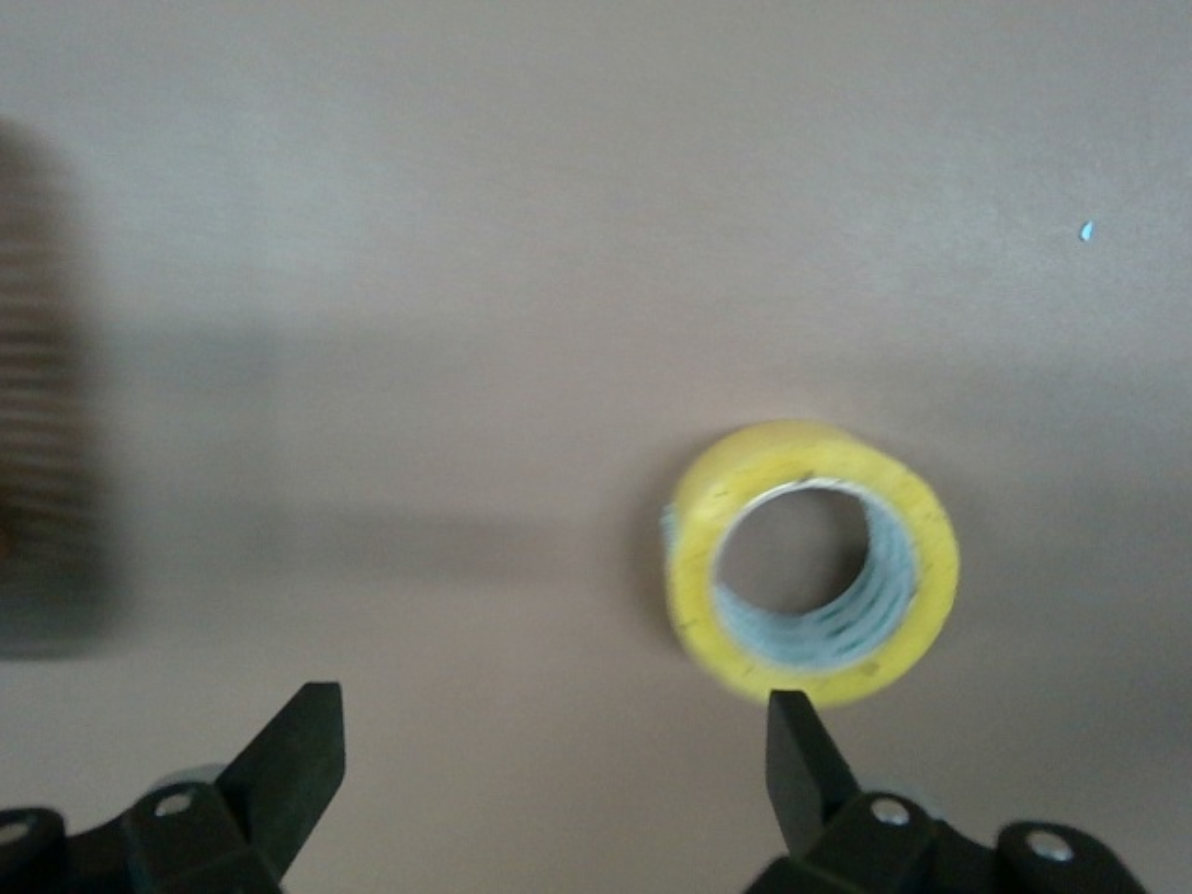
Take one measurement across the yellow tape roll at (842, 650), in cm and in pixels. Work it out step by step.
True size ≈ 11.1 cm
Edges: (667, 563), (958, 563)
Size in the image = 958 − 667 = 291 px
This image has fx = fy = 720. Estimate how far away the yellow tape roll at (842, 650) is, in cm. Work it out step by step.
Distance = focal length × true size / size in the image = 720 × 11.1 / 291 = 27.5 cm
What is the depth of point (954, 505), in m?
0.315
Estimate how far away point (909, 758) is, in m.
0.343
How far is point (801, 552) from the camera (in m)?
0.323
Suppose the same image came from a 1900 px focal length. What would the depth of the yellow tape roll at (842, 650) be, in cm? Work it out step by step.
Distance = focal length × true size / size in the image = 1900 × 11.1 / 291 = 72.5 cm
